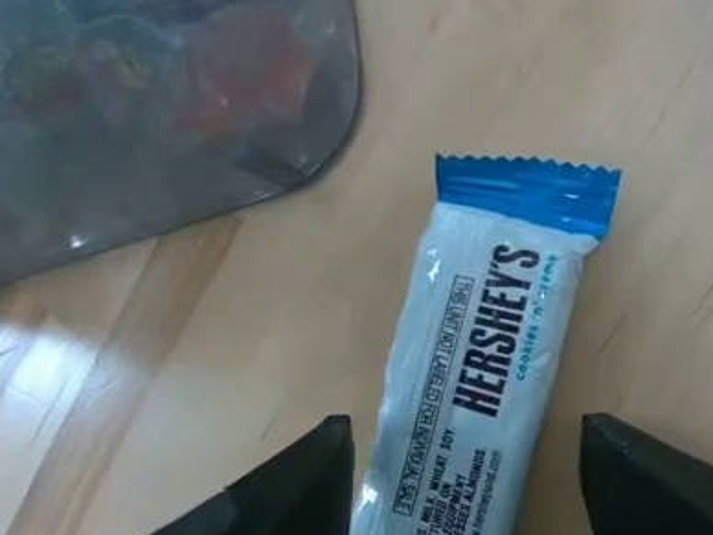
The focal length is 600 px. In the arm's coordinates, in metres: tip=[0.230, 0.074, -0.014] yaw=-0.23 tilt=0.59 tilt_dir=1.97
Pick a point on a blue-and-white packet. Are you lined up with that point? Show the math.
Blue-and-white packet: pixel (484, 394)
Going straight down, the gripper lands at: (471, 440)
Gap right in the picture: about 0.006 m
Gap up in the picture: about 0.008 m
Picture right, in the arm's axes = (cos(yaw), sin(yaw)) = (cos(-0.23), sin(-0.23)) = (0.974, -0.228)
Picture up, in the arm's axes = (-sin(yaw), cos(yaw)) = (0.228, 0.974)
Move = gap right * picture right + gap up * picture up = 0.006 * (0.974, -0.228) + 0.008 * (0.228, 0.974) = (0.008, 0.006) m
New position = tip + move = (0.230, 0.074) + (0.008, 0.006) = (0.238, 0.080) m
Length of the move = sqrt(0.008^2 + 0.006^2) = 0.010 m
Lined up (within 0.02 m)? 0.010 < 0.02, so yes
